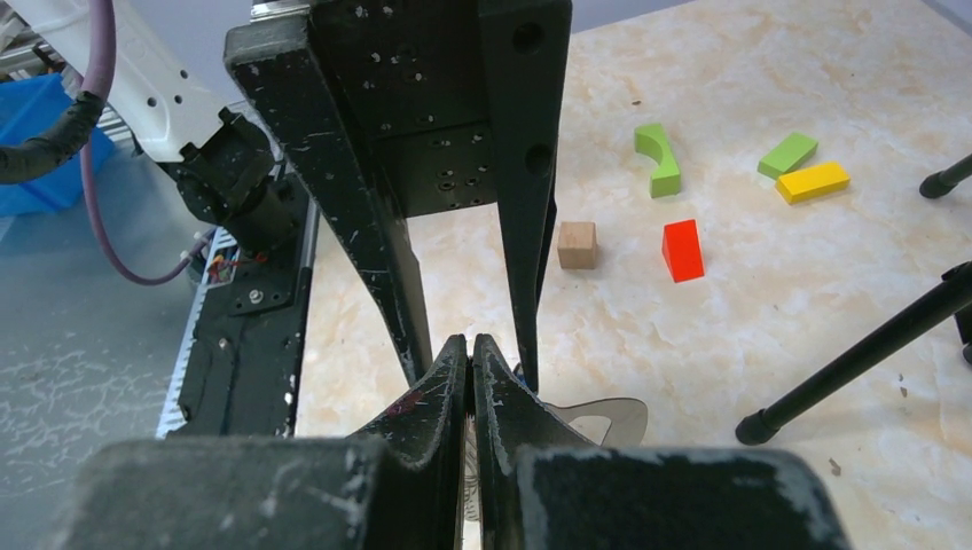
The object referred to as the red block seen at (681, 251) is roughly 5.0 cm long.
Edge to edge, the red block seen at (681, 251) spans 3.0 cm.
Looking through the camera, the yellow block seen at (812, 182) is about 42.3 cm away.
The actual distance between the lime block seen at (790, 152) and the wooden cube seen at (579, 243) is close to 21.6 cm.
